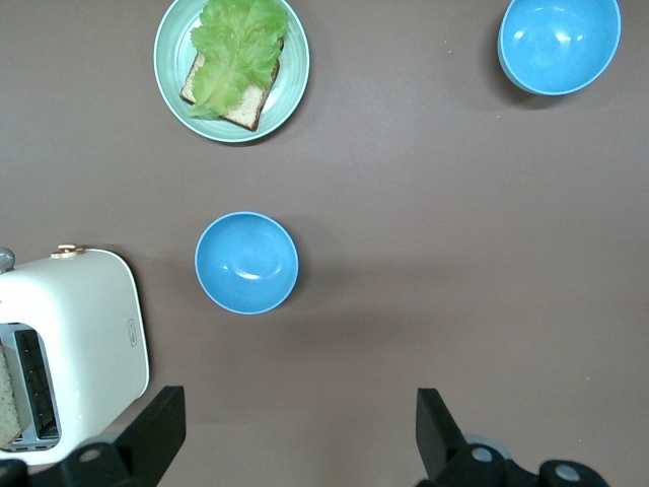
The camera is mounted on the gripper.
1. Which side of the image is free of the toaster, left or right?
Right
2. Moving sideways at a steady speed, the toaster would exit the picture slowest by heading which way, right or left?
Right
